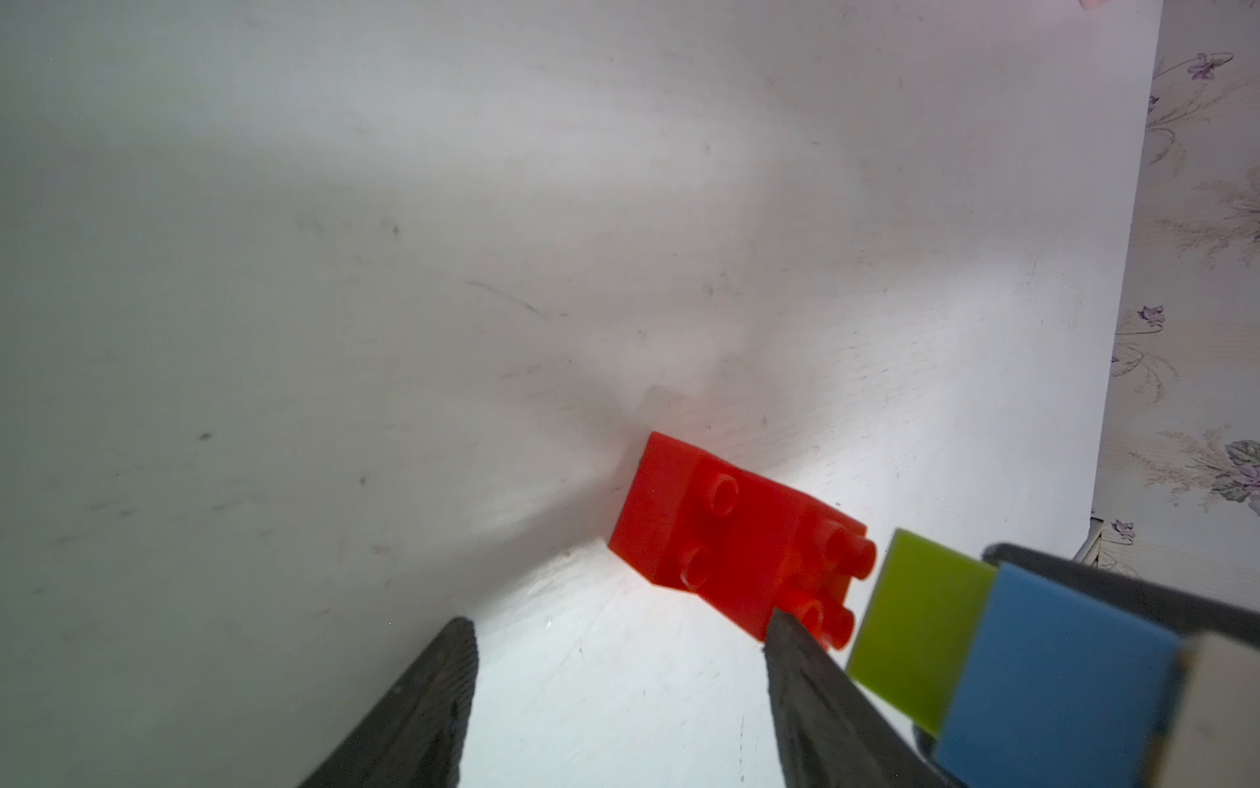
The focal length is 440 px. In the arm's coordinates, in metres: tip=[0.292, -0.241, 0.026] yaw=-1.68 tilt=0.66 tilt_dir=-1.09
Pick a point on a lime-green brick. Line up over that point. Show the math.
Lime-green brick: at (929, 595)
Where the gripper would land: (584, 596)
Offset right in the image ≈ 0.056 m
Offset up in the image ≈ 0.009 m
Image right, in the arm's axes = (cos(yaw), sin(yaw)) = (cos(-1.68), sin(-1.68)) = (-0.109, -0.994)
Image up, in the arm's axes = (-sin(yaw), cos(yaw)) = (0.994, -0.109)
Move = offset right · image right + offset up · image up = 0.056 · (-0.109, -0.994) + 0.009 · (0.994, -0.109) = (0.003, -0.057) m
Target = tip + move = (0.292, -0.241) + (0.003, -0.057) = (0.295, -0.298) m
Length of the move = √(0.003² + (-0.057)²) = 0.057 m
Lined up already (within 0.02 m)? 0.057 ≥ 0.02, so no
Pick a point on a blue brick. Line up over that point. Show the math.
Blue brick: at (1070, 671)
Where the gripper would land: (584, 596)
Offset right in the image ≈ 0.062 m
Offset up in the image ≈ 0.004 m
Image right, in the arm's axes = (cos(yaw), sin(yaw)) = (cos(-1.68), sin(-1.68)) = (-0.109, -0.994)
Image up, in the arm's axes = (-sin(yaw), cos(yaw)) = (0.994, -0.109)
Move = offset right · image right + offset up · image up = 0.062 · (-0.109, -0.994) + 0.004 · (0.994, -0.109) = (-0.003, -0.062) m
Target = tip + move = (0.292, -0.241) + (-0.003, -0.062) = (0.289, -0.303) m
Length of the move = √((-0.003)² + (-0.062)²) = 0.062 m
Lined up already (within 0.02 m)? 0.062 ≥ 0.02, so no
